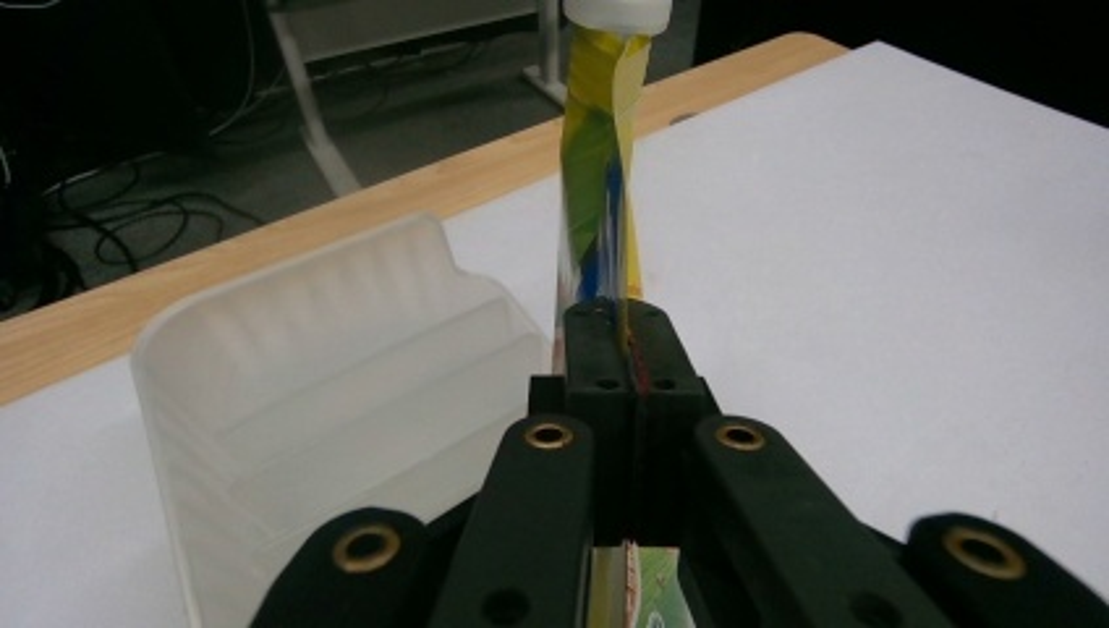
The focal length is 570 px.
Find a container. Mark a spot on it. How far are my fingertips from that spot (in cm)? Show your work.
Where the fingertips would meet: pixel (603, 352), depth ≈ 11.4 cm
Container: pixel (333, 372), depth ≈ 27.3 cm
Forward = object depth - fingertip depth = 27.3 - 11.4 = 15.9 cm
Right of the fingertips ≈ -11.6 cm
Down from the fingertips ≈ 2.1 cm
Distance = sqrt(forward^2 + right^2 + down^2) = sqrt(15.9^2 + (-11.6)^2 + 2.1^2) = 19.8 cm
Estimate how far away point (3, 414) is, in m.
0.288
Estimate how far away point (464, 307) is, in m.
0.294
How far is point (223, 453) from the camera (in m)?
0.234
